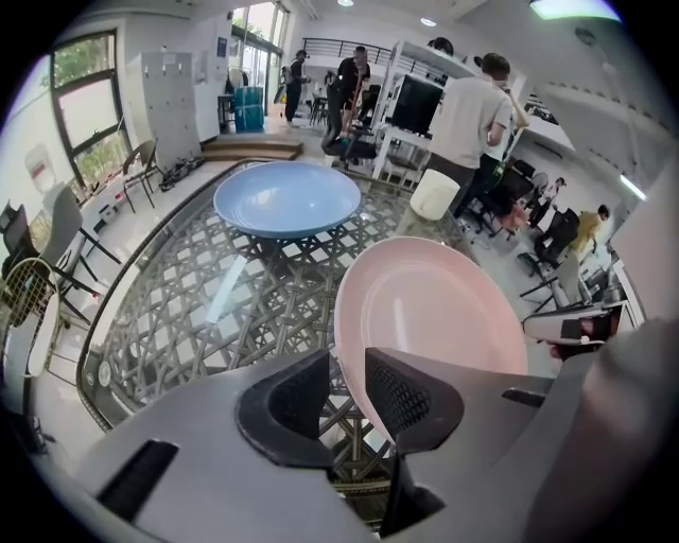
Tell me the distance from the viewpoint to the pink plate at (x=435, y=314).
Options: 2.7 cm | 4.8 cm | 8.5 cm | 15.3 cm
15.3 cm
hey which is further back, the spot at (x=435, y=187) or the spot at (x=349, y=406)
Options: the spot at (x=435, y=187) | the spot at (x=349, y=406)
the spot at (x=435, y=187)
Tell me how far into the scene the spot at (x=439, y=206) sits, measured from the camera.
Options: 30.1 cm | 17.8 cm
30.1 cm
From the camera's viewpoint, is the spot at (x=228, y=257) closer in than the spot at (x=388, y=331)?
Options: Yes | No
No
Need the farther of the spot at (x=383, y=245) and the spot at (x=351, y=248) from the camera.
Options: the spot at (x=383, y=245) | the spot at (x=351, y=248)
the spot at (x=351, y=248)
